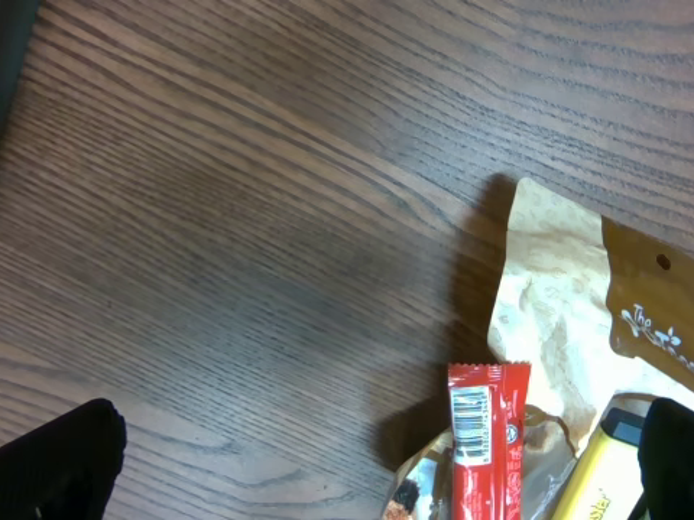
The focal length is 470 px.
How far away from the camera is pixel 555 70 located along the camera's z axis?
0.20 m

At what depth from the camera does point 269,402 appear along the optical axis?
239 mm

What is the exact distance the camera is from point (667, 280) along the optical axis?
0.19 metres

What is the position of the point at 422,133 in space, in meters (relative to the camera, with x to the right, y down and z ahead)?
(0.034, -0.056, 0.208)

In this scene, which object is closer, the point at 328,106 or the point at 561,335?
the point at 561,335

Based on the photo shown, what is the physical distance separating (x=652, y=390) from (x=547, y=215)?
83 mm

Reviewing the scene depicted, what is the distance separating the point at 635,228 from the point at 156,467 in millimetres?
269

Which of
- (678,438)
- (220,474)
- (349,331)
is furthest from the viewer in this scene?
(220,474)

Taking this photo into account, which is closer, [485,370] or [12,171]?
[485,370]

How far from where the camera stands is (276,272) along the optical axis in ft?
0.73

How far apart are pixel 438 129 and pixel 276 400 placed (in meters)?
0.15

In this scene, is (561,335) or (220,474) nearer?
(561,335)

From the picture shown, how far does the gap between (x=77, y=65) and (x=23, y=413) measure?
17.3 centimetres

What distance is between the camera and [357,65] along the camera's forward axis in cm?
20.2

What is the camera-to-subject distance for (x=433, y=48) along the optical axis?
20.0 cm

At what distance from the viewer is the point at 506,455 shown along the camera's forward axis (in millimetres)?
188

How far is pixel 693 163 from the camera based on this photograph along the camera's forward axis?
20.7cm

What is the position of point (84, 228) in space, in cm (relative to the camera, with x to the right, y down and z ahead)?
(-12.0, -1.4, 22.1)

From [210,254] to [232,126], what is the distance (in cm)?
5.9

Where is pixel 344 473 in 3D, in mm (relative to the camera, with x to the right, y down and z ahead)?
(-1, 112, 247)

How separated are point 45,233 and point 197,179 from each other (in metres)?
0.08

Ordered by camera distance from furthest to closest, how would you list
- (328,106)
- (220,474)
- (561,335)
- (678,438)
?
(220,474), (328,106), (561,335), (678,438)

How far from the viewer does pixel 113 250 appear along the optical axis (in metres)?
0.22
